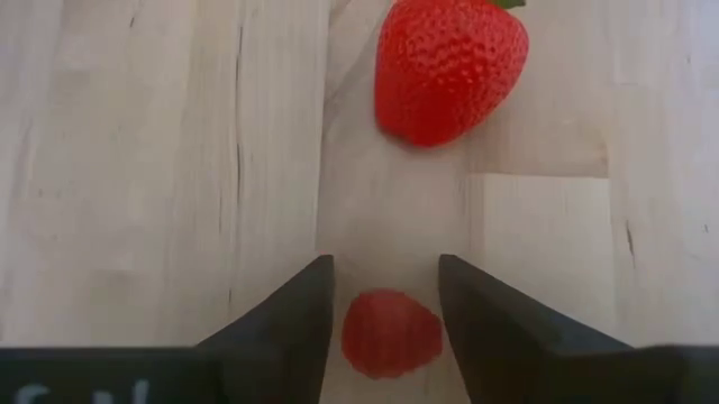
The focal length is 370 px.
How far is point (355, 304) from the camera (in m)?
0.108
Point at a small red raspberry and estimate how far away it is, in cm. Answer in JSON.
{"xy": [391, 334], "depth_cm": 10.2}
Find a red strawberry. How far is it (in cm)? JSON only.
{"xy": [451, 67], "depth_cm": 8.9}
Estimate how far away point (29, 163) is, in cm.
11.6
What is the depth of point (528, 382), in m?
0.062
